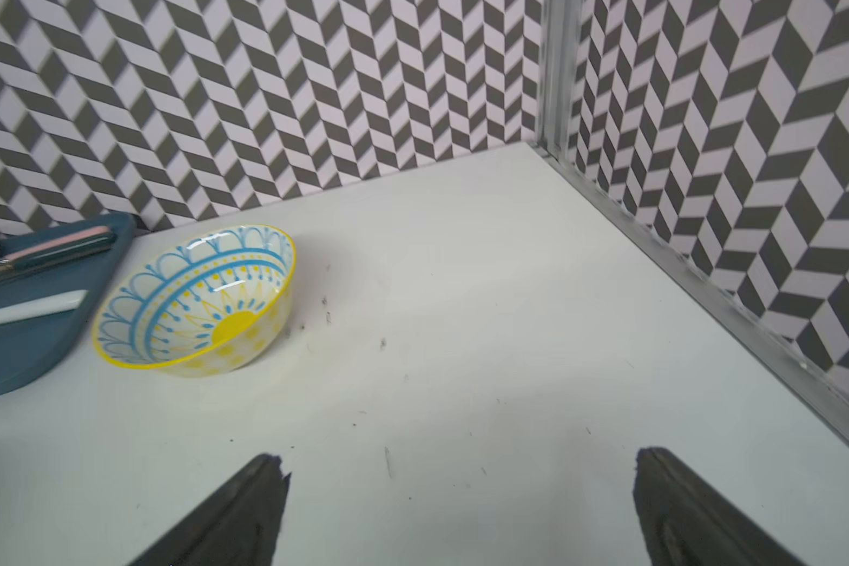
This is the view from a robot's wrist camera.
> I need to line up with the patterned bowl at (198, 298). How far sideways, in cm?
That's 18.1 cm left.
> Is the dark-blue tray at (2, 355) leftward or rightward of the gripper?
Left, no doubt.
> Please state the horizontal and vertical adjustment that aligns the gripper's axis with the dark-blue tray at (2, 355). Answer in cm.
It's 32.8 cm left and 10.4 cm down.
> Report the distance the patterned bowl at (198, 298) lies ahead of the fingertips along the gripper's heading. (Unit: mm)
176 mm ahead.
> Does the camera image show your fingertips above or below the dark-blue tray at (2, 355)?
The fingertips appear below the dark-blue tray at (2, 355) in the camera image.
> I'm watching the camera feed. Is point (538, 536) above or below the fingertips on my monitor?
Point (538, 536) appears below the fingertips in the picture.
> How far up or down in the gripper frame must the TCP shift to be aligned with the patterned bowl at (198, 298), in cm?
Shift 7.2 cm down.
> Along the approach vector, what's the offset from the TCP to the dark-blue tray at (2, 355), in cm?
Approx. 15.2 cm.
